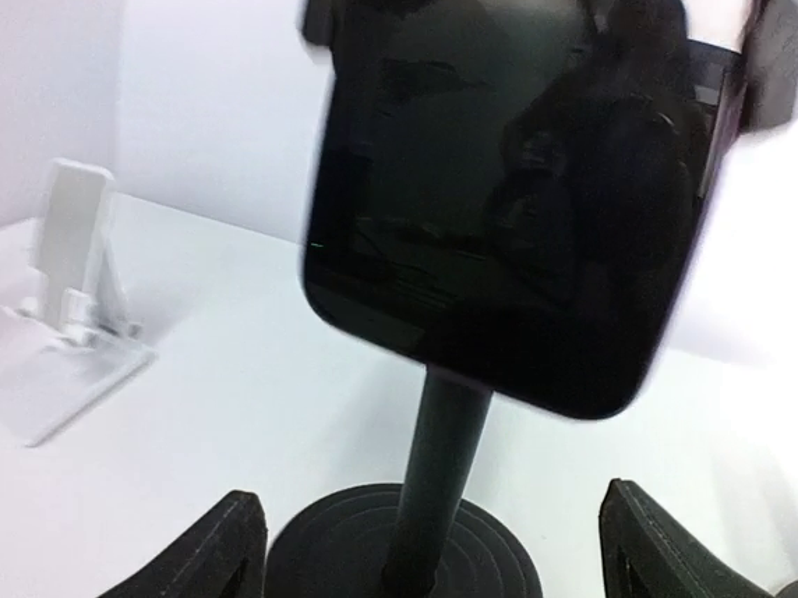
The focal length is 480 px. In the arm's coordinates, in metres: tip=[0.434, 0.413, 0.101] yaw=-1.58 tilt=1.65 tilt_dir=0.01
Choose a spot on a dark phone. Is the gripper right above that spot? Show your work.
Dark phone: at (529, 134)
Where the gripper would land: below the picture
Gap right in the picture ≈ 0.005 m
Gap up in the picture ≈ 0.009 m
Picture right, in the arm's axes = (cos(yaw), sin(yaw)) = (cos(-1.58), sin(-1.58)) = (-0.009, -1.000)
Picture up, in the arm's axes = (-sin(yaw), cos(yaw)) = (1.000, -0.009)
Move = gap right · picture right + gap up · picture up = 0.005 · (-0.009, -1.000) + 0.009 · (1.000, -0.009) = (0.009, -0.005) m
New position = tip + move = (0.434, 0.413) + (0.009, -0.005) = (0.443, 0.408) m
Distance to move = √(0.009² + (-0.005)²) = 0.010 m
Lined up (within 0.02 m)? 0.010 < 0.02, so yes
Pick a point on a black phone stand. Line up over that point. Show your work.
Black phone stand: at (408, 563)
Where the gripper would land: below the picture
Gap right in the picture ≈ 0.002 m
Gap up in the picture ≈ 0.027 m
Picture right, in the arm's axes = (cos(yaw), sin(yaw)) = (cos(-1.58), sin(-1.58)) = (-0.009, -1.000)
Picture up, in the arm's axes = (-sin(yaw), cos(yaw)) = (1.000, -0.009)
Move = gap right · picture right + gap up · picture up = 0.002 · (-0.009, -1.000) + 0.027 · (1.000, -0.009) = (0.027, -0.002) m
New position = tip + move = (0.434, 0.413) + (0.027, -0.002) = (0.461, 0.411) m
Distance to move = √(0.027² + (-0.002)²) = 0.027 m
Lined up before the move (within 0.02 m)? 0.027 ≥ 0.02, so no
